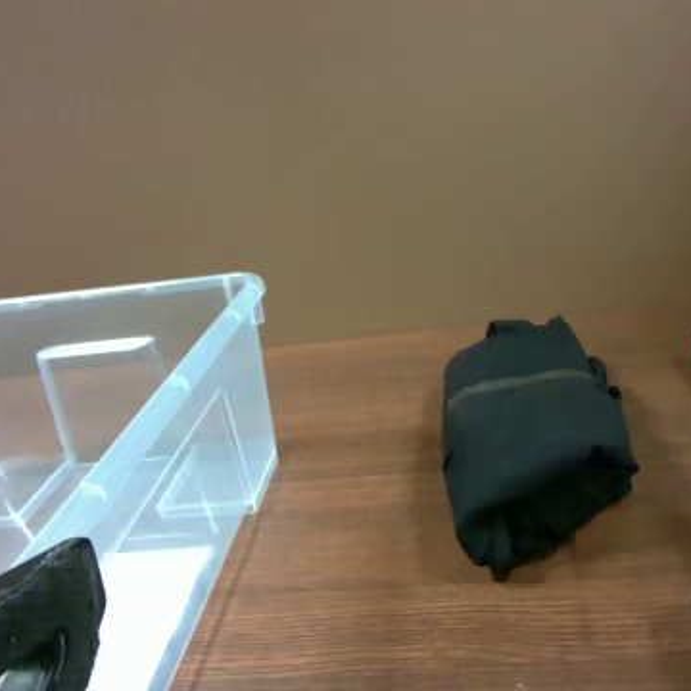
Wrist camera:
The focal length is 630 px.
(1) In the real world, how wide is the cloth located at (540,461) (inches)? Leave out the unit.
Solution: 4.1
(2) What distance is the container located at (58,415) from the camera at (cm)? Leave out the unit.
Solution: 46.6
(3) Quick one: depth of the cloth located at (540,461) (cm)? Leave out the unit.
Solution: 31.7
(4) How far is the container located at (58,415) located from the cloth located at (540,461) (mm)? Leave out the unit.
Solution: 364
